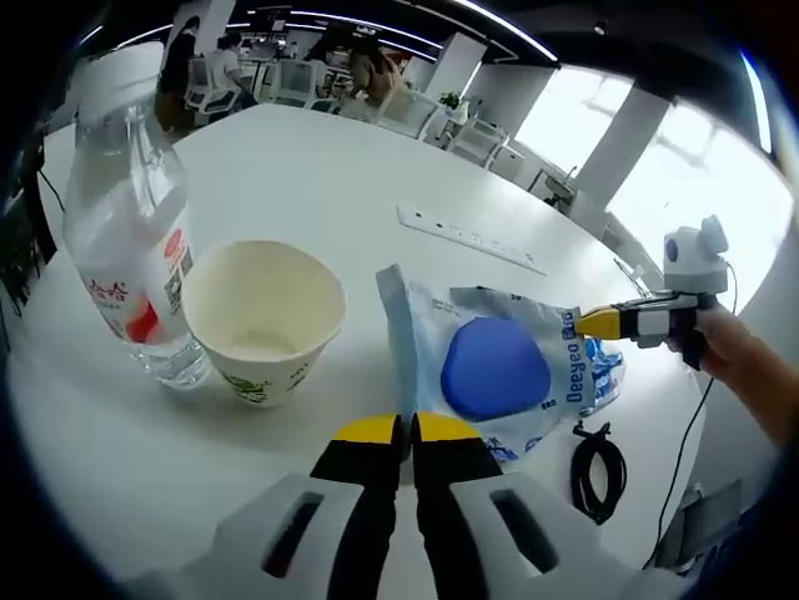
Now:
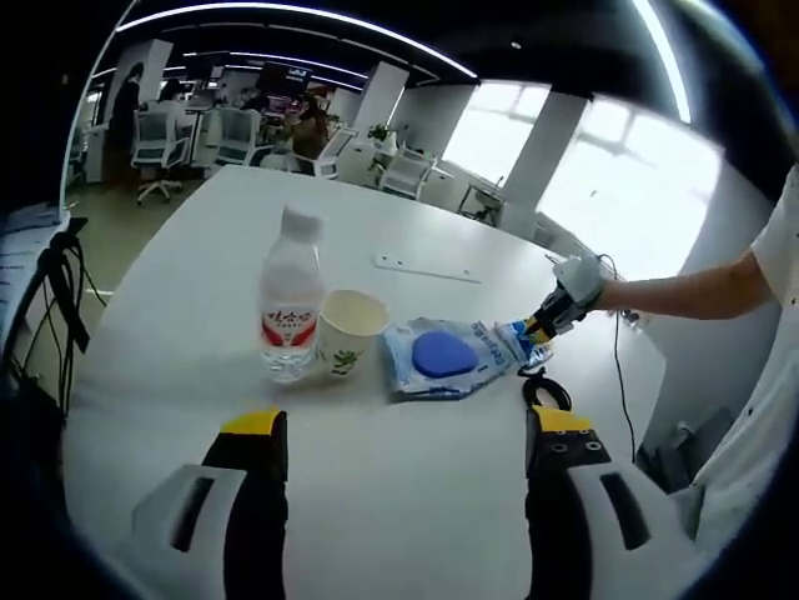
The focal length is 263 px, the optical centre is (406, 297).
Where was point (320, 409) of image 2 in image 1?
[210, 448]
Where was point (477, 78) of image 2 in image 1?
[557, 61]
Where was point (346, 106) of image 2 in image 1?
[420, 76]
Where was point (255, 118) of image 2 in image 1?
[317, 70]
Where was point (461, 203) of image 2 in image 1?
[530, 186]
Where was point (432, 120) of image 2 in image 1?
[507, 99]
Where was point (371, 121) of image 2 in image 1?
[443, 89]
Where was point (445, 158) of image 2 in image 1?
[517, 138]
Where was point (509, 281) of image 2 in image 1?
[579, 281]
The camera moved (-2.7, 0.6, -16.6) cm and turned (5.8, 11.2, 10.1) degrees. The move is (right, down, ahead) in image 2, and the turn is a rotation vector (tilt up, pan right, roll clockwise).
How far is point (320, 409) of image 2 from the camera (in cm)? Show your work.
Same point in image 1: (210, 448)
Lens distortion: too large to triangulate
Depth ≈ 23.4 cm
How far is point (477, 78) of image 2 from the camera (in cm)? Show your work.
Same point in image 1: (557, 61)
Lens distortion: too large to triangulate
Depth ≈ 321.3 cm
